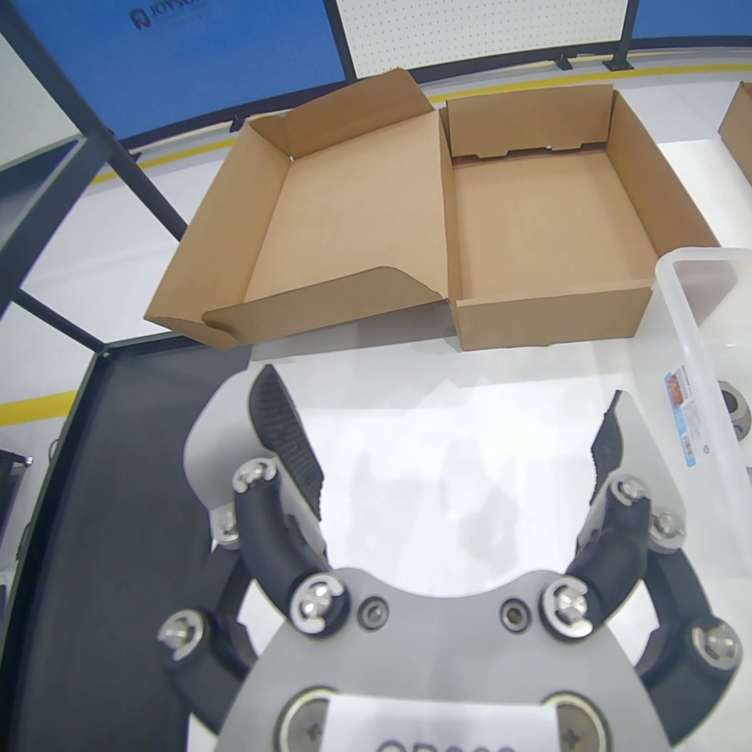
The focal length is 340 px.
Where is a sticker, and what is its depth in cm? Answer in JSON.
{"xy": [679, 387], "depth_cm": 19.9}
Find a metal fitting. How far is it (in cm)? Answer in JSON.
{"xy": [181, 630], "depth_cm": 6.6}
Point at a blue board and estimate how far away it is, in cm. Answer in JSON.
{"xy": [147, 63], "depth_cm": 108.0}
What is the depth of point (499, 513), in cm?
23.9
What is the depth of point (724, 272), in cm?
21.4
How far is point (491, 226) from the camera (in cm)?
36.2
